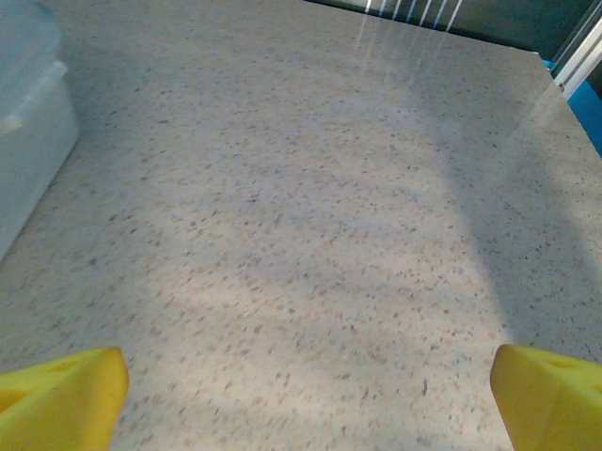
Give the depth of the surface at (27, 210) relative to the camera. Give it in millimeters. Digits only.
210
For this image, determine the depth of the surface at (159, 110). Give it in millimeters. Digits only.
287
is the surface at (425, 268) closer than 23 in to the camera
yes
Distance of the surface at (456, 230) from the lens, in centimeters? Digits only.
26.2
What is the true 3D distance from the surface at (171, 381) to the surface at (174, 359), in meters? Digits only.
0.010
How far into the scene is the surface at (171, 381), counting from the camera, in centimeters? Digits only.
17.3
